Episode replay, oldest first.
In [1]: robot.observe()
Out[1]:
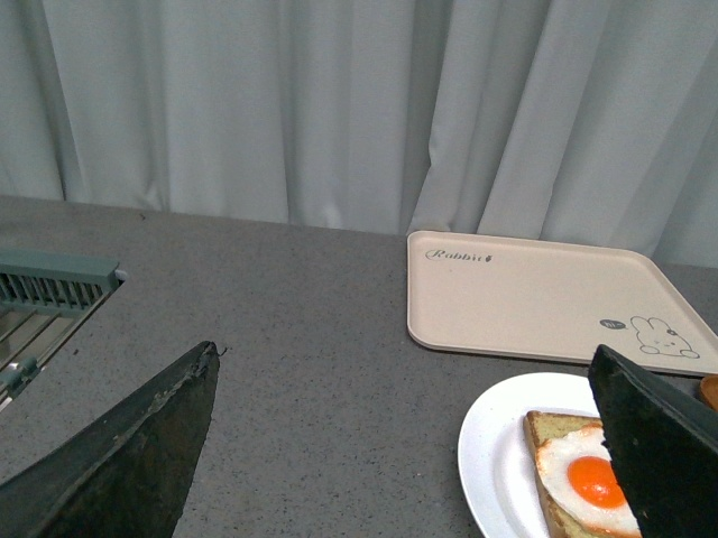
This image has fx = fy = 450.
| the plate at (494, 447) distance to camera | 38 centimeters |
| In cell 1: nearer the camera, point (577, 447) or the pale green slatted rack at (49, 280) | point (577, 447) |
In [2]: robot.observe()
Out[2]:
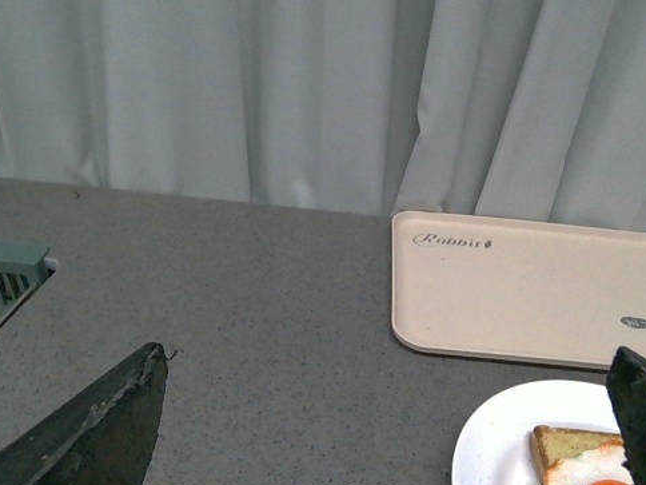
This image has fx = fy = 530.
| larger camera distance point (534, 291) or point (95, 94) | point (95, 94) |
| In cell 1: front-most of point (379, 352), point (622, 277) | point (379, 352) |
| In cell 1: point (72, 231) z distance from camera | 69 centimeters |
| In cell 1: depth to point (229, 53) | 60 centimeters |
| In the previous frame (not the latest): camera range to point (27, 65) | 65 centimeters |
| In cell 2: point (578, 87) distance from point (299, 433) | 48 centimeters |
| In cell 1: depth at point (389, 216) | 70 centimeters |
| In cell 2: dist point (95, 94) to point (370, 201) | 39 centimeters |
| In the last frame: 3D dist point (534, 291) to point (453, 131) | 21 centimeters |
